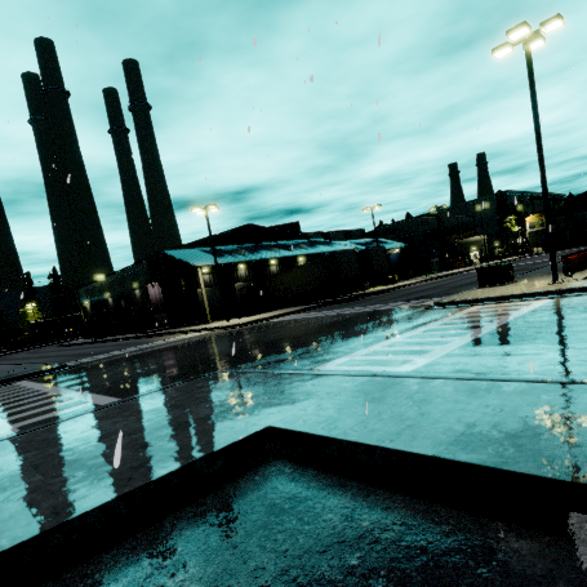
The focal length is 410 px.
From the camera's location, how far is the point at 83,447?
244 inches

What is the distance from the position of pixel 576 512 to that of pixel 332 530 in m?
2.08

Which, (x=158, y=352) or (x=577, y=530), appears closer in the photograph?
(x=577, y=530)

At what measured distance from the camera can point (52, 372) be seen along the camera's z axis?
71.1 ft

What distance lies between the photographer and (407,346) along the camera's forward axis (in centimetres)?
1114

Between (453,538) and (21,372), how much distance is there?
26.1 meters

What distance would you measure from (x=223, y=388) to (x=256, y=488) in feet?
13.1

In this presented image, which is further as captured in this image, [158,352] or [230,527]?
[158,352]

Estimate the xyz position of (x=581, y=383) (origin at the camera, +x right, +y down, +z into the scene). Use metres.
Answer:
(3.57, 1.15, 5.13)

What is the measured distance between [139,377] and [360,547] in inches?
496

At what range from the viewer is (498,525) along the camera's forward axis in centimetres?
337

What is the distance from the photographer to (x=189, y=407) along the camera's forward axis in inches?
298

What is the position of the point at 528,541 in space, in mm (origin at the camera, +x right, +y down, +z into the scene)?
(1851, 1968, 3126)

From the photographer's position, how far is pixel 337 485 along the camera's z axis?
4.53 metres

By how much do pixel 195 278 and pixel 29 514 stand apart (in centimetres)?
4122

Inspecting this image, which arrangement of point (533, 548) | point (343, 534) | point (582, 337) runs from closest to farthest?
point (533, 548)
point (343, 534)
point (582, 337)

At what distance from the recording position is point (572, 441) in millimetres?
3691

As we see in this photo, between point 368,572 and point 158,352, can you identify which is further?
point 158,352

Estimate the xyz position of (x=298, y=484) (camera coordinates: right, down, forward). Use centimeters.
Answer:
(5, 229, 472)

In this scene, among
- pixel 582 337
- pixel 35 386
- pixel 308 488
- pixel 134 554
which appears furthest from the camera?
pixel 35 386

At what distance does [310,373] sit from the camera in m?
8.53

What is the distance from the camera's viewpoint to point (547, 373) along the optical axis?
6.65m

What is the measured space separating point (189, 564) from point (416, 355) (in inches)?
292
